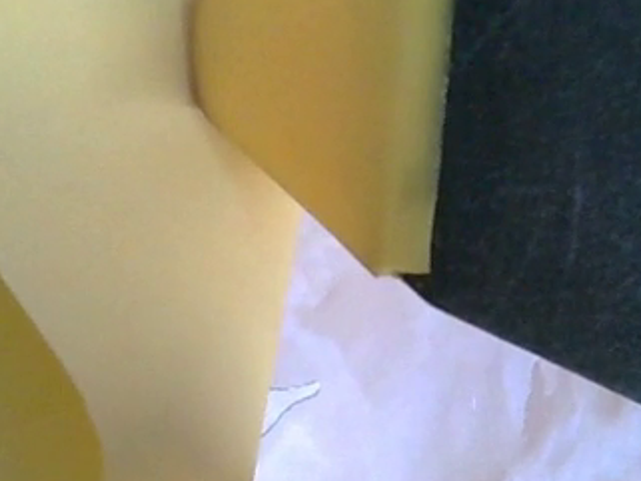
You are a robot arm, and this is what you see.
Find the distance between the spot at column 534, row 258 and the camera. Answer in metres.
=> About 0.069 m.
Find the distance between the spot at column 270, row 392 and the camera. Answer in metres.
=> About 0.108 m.
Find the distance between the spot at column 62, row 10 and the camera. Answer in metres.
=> About 0.081 m.
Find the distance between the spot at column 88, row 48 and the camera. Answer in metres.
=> About 0.084 m.
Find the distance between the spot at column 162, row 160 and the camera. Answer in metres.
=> About 0.092 m.
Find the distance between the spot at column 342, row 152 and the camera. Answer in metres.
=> About 0.074 m.
